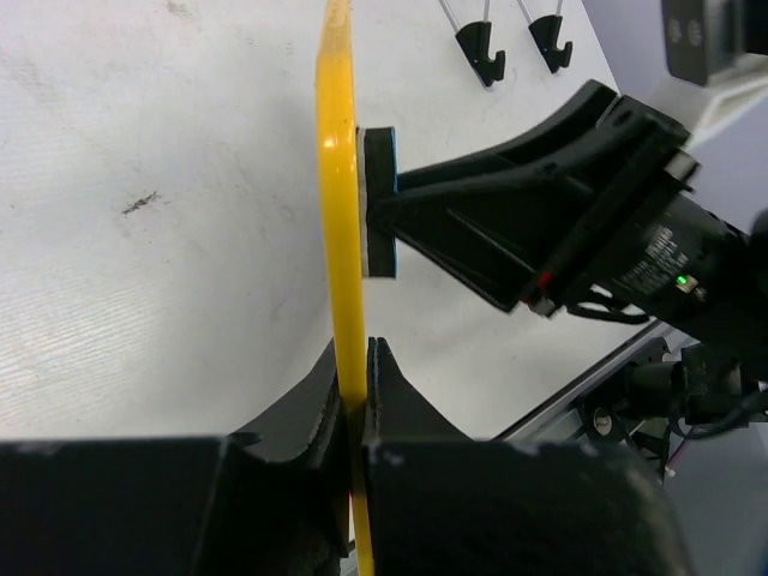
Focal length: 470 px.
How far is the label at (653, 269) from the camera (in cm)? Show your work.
Physical span ≈ 2.7 cm
Endpoints: (637, 291), (674, 243)
Apparent span = √((674 − 637)² + (291 − 243)²) = 61 px
Distance = focal length × physical span ÷ apparent span = 470 × 2.7 ÷ 61 = 20.8 cm
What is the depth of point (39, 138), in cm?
30.5
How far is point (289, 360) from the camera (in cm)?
35.9
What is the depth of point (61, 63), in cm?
32.2
